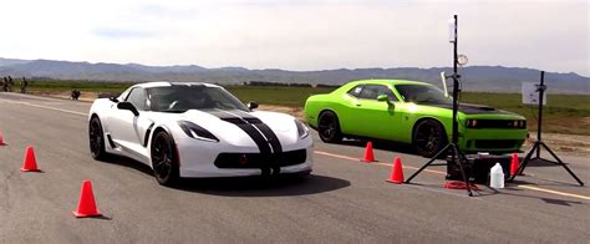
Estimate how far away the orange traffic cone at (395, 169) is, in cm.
849.2
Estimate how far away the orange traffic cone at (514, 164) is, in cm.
977.0
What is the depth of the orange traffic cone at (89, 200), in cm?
625.4
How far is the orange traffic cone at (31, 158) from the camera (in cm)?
914.8
